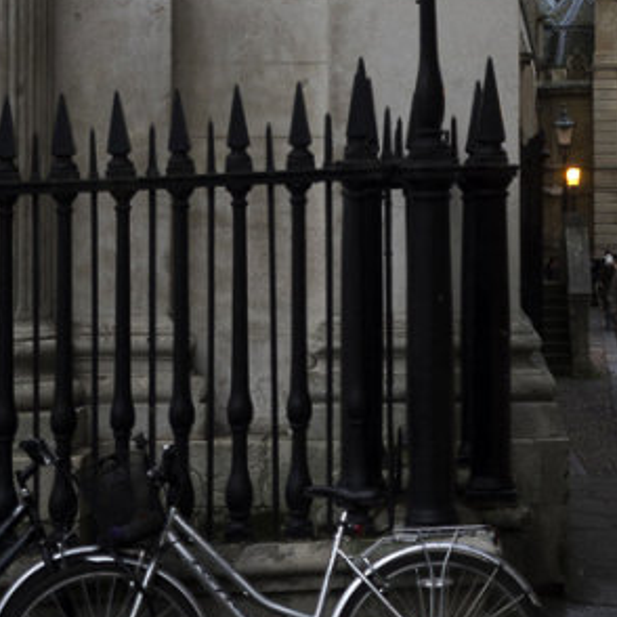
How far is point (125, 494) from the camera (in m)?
6.797
